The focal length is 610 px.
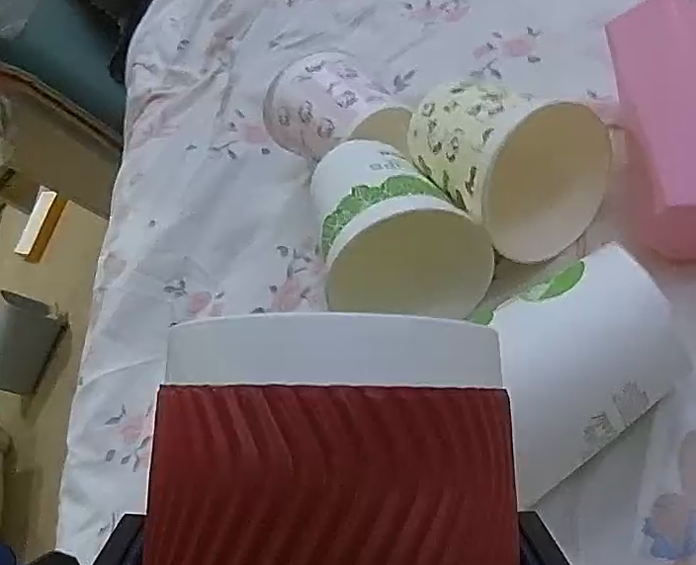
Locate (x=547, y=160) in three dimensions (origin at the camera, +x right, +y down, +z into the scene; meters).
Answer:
(0.078, -0.049, 0.228)

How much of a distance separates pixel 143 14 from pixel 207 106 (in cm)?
28.3

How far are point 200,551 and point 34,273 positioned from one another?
6.895 feet

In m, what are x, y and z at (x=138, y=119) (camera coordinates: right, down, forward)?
(-0.194, -0.159, 0.539)

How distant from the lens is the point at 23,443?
147.9cm

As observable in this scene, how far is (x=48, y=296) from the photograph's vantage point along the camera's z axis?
5.663 ft

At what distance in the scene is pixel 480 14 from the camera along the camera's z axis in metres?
0.355

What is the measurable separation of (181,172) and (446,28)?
0.706 feet

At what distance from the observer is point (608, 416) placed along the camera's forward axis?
172 millimetres

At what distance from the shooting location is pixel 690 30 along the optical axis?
0.197 m

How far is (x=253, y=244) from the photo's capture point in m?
0.376

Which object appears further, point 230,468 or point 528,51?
point 528,51

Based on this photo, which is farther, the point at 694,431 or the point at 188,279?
the point at 188,279

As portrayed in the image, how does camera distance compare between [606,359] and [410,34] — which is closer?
[606,359]

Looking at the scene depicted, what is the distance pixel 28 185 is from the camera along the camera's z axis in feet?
3.467

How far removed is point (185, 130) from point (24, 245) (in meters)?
1.795

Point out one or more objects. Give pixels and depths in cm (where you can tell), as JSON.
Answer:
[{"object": "yellow-patterned cup", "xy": [511, 165], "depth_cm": 22.0}, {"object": "green-band cup", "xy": [404, 243]}, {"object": "pink box", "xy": [685, 133], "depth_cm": 19.0}, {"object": "pink-patterned cup", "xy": [318, 104], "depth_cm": 30.5}]

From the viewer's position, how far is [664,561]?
168mm
